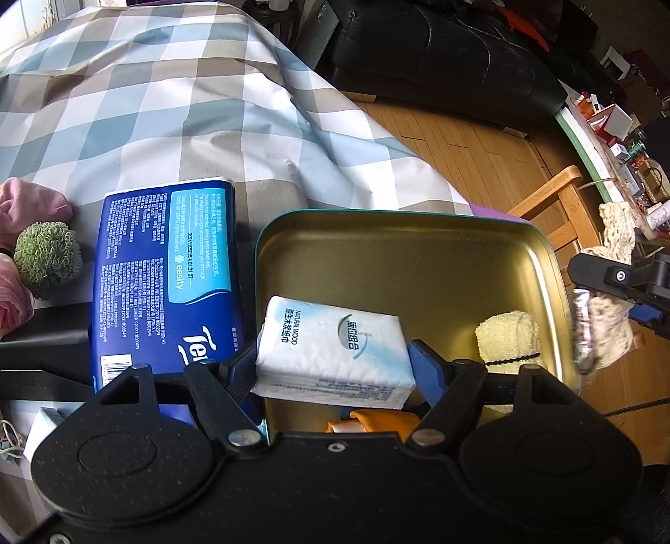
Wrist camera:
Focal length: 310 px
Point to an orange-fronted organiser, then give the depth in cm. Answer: This image doesn't seem to have an orange-fronted organiser in it.
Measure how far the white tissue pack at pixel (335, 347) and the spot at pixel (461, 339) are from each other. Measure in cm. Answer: About 17.1cm.
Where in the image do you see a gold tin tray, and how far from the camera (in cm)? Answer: (419, 247), 27.9cm
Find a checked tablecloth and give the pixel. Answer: (168, 105)
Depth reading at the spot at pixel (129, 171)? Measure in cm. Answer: That's 23.8cm.
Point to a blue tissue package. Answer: (168, 268)
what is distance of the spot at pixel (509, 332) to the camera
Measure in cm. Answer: Its depth is about 22.9cm.
